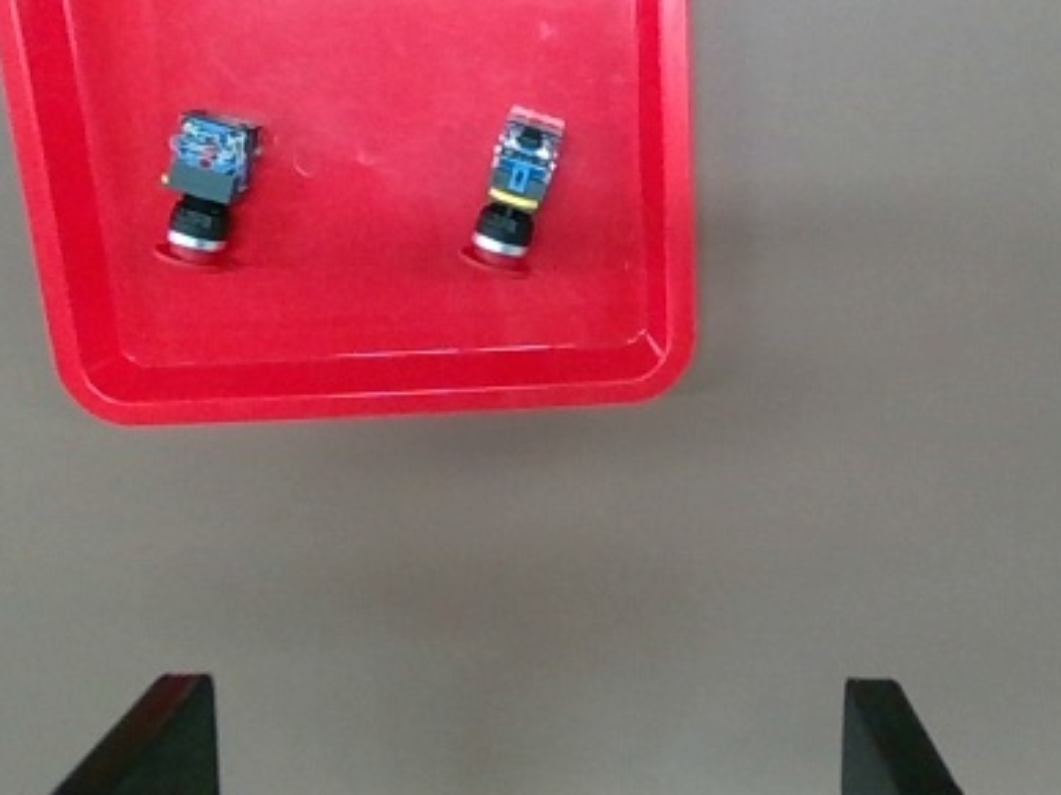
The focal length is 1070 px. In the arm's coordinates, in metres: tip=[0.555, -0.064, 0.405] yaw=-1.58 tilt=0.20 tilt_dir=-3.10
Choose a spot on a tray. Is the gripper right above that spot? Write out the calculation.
Tray: pixel (376, 15)
Where the gripper would land: (569, 192)
Error right in the picture ≈ -0.094 m
Error up in the picture ≈ 0.093 m
Picture right, in the arm's axes = (cos(yaw), sin(yaw)) = (cos(-1.58), sin(-1.58)) = (-0.009, -1.000)
Picture up, in the arm's axes = (-sin(yaw), cos(yaw)) = (1.000, -0.009)
Move = error right × picture right + error up × picture up = -0.094 × (-0.009, -1.000) + 0.093 × (1.000, -0.009) = (0.094, 0.093) m
Goal = tip + move = (0.555, -0.064) + (0.094, 0.093) = (0.649, 0.029) m
Length of the move = √(0.094² + 0.093²) = 0.132 m
Lined up (within 0.02 m)? 0.132 ≥ 0.02, so no
